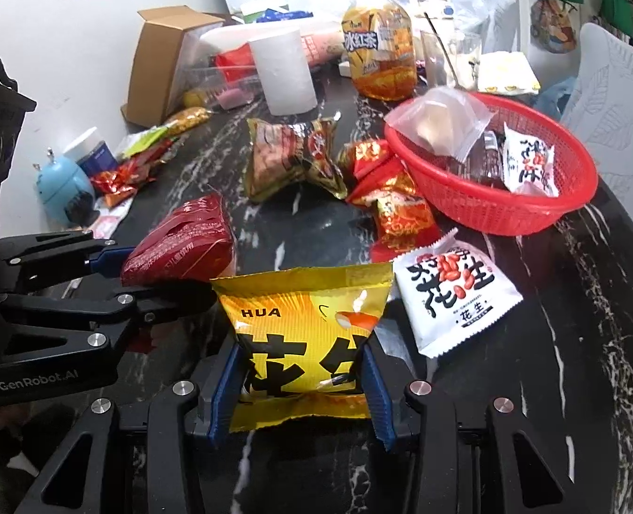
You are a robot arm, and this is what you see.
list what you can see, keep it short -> snack packets, red basket, drink bottle, cardboard box, white cylinder, robot grippers
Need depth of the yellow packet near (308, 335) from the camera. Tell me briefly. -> The z-distance from the camera to the yellow packet near (308, 335) is 0.096 metres.
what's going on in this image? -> Black robot grippers are at a dark marbled table full of snack packets, with a yellow packet between the jaws of the nearest one.
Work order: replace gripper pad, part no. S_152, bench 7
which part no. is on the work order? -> S_152
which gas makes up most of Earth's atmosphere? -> nitrogen
